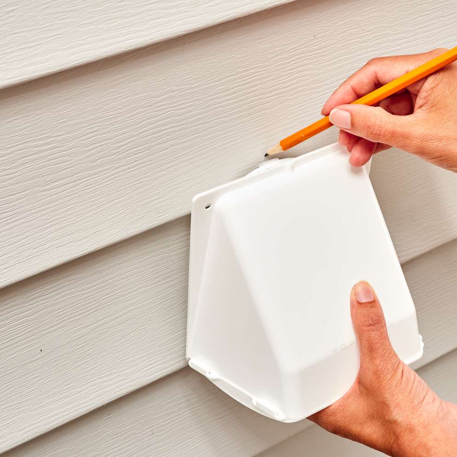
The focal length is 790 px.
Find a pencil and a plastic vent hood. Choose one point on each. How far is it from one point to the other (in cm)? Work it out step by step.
Pencil: pixel (409, 77), depth ~ 48.9 cm
Plastic vent hood: pixel (290, 282), depth ~ 48.2 cm
Gap across the image ~ 14.6 cm
Depth gap = 48.9 - 48.2 = 0.7 cm
Straight-line distance = sqrt(gap across the image**2 + depth gap**2) = sqrt(14.6**2 + 0.7**2) = 14.6 cm
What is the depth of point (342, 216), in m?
0.50
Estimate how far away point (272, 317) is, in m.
0.47
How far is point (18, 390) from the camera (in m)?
0.48
